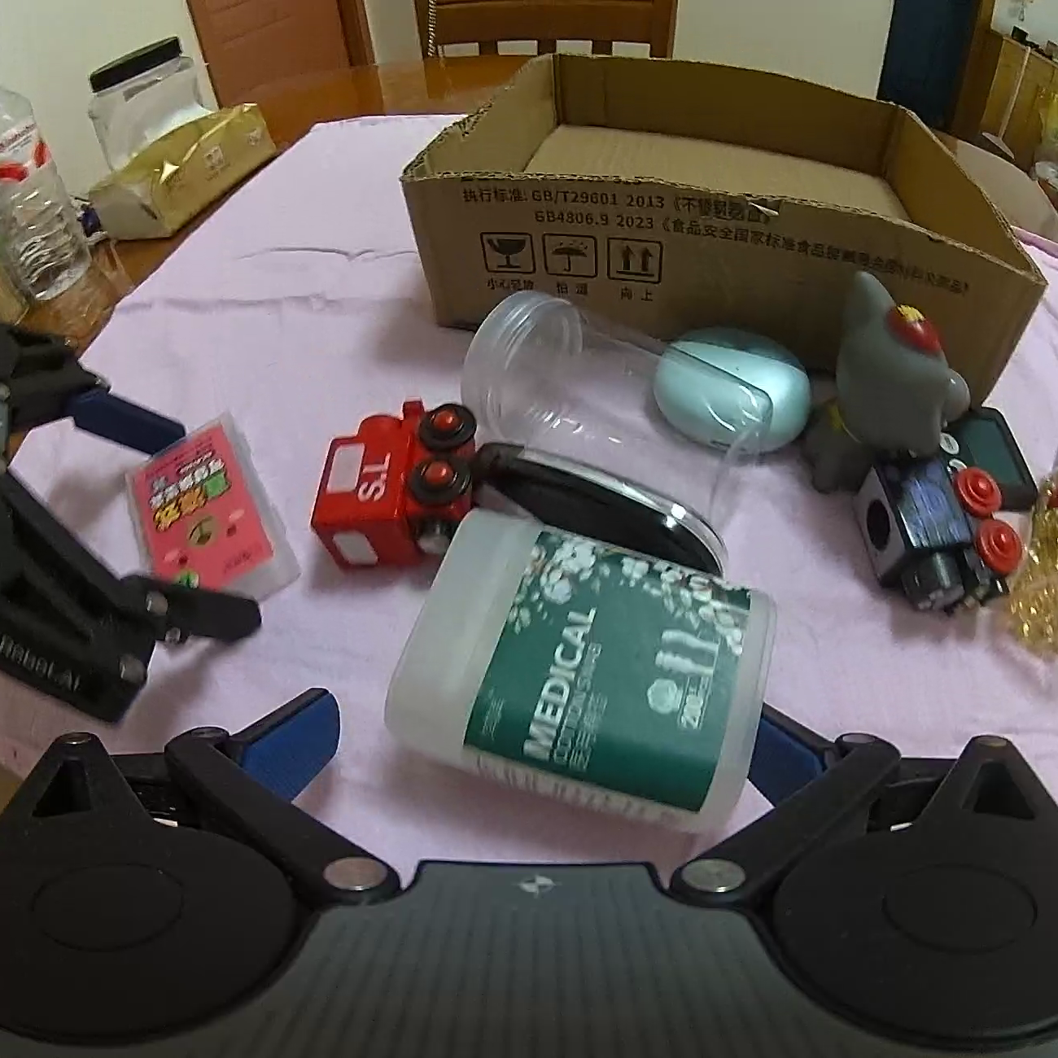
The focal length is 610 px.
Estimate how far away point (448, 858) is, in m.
0.149
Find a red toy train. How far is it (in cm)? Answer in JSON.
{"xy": [395, 497], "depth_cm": 17.4}
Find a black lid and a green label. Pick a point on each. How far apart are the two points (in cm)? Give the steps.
Black lid: at (606, 505), depth ≈ 15.9 cm
Green label: at (590, 660), depth ≈ 13.3 cm
Difference across the image ≈ 3.7 cm
Depth difference = 15.9 - 13.3 = 2.6 cm
Straight-line distance = √(difference across the image² + depth difference²) = √(3.7² + 2.6²) = 4.5 cm
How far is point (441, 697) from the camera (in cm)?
13.0
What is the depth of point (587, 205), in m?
0.184
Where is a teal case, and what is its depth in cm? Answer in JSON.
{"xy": [728, 395], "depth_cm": 19.6}
